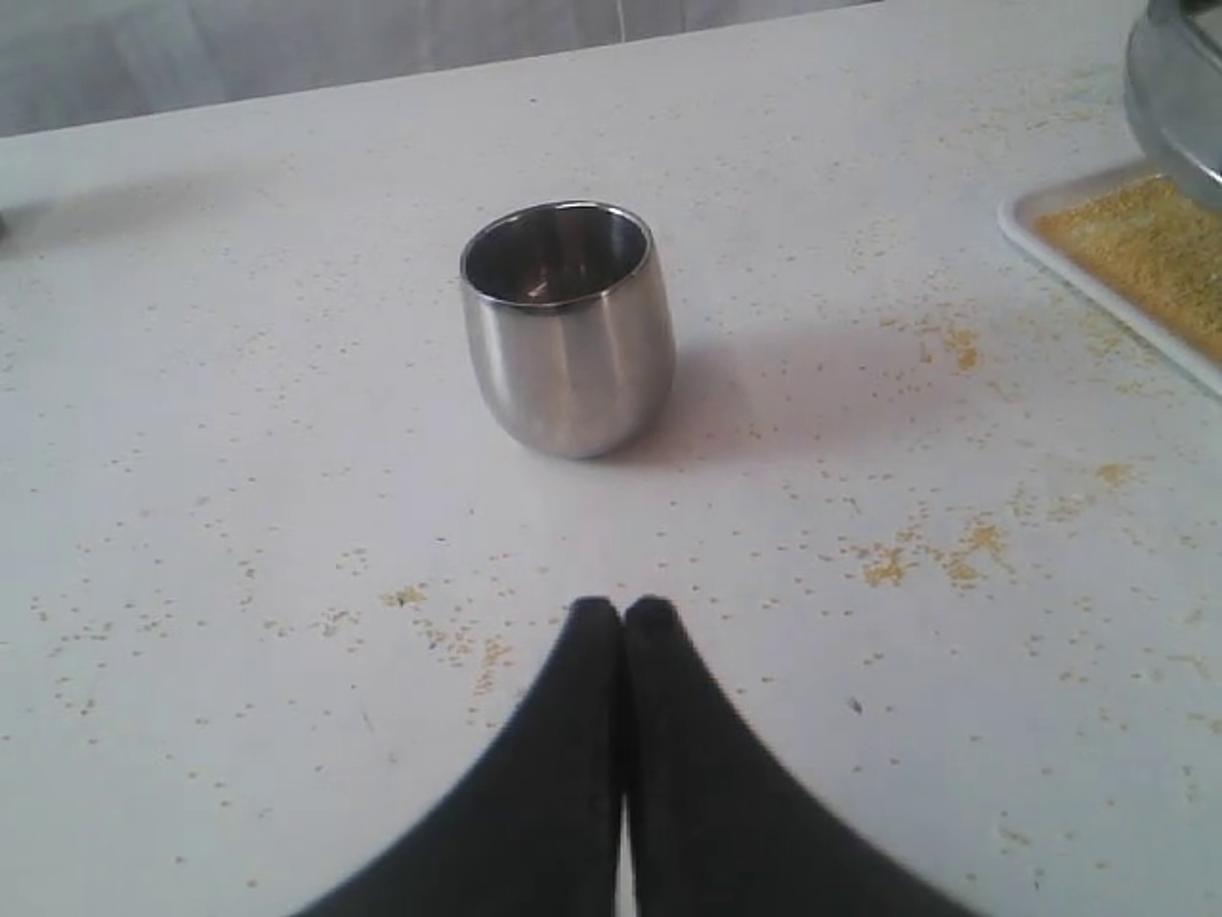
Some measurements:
Width across the steel cup, please. [m] 0.072 m
